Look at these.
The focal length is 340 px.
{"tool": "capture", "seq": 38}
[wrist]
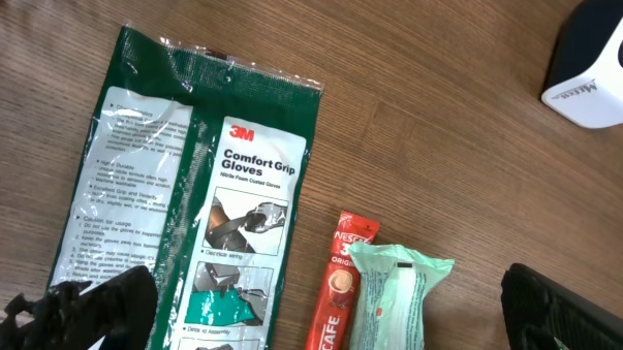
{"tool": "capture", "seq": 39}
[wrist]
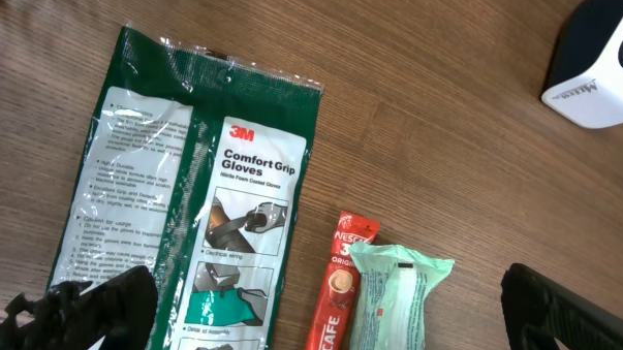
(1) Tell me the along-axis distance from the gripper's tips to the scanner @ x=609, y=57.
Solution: 22.2 cm
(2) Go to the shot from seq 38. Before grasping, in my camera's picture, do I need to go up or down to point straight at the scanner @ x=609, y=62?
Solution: up
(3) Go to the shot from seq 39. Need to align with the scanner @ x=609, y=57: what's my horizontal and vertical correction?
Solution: right: 23.5 cm, up: 3.2 cm
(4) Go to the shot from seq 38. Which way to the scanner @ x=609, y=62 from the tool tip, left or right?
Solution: right
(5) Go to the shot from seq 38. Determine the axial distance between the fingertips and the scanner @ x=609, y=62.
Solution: 22.1 cm
